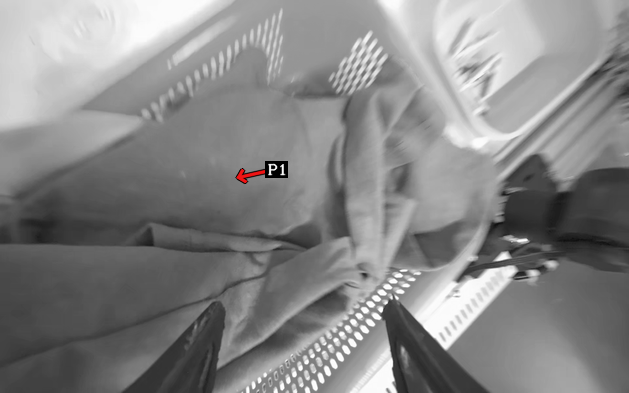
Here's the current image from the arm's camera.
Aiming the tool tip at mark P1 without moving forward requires 0.044 m left and 0.032 m up.
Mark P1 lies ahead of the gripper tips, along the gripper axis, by 0.066 m.
